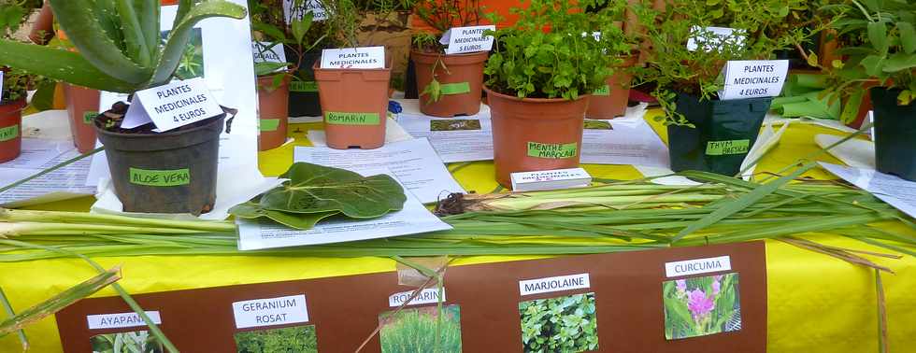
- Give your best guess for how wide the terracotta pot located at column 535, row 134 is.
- 105 millimeters.
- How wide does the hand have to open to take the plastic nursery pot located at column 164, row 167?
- 109 millimeters.
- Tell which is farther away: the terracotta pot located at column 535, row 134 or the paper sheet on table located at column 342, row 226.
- The terracotta pot.
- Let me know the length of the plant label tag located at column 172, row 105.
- 93 millimeters.
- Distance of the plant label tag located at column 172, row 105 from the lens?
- 958 millimeters.
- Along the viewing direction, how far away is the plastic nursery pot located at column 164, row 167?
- 959 millimeters.
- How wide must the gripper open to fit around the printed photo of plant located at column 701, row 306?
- 74 millimeters.
